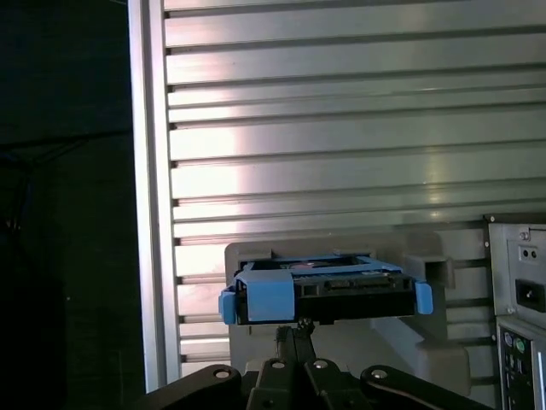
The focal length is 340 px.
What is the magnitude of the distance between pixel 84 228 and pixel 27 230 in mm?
200

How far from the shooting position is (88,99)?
3.813 ft

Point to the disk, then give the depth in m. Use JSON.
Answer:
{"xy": [345, 289], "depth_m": 0.191}

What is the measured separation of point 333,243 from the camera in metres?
0.342

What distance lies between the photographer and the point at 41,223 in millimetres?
1142

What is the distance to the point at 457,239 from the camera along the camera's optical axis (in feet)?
1.124

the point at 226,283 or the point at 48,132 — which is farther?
the point at 48,132

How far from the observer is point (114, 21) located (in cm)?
117.5

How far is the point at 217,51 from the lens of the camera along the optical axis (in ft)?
1.154

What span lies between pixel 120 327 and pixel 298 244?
3.284ft

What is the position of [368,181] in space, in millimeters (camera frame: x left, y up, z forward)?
(-98, 29, 346)

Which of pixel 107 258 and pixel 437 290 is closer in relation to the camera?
pixel 437 290

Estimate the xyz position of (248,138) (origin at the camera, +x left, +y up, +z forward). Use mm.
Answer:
(24, 73, 349)

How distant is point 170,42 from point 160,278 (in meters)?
0.247

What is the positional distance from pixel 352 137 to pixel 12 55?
1.388m

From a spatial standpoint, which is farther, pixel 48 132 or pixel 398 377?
pixel 48 132

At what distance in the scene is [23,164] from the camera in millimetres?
1072

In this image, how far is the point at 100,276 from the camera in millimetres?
1125
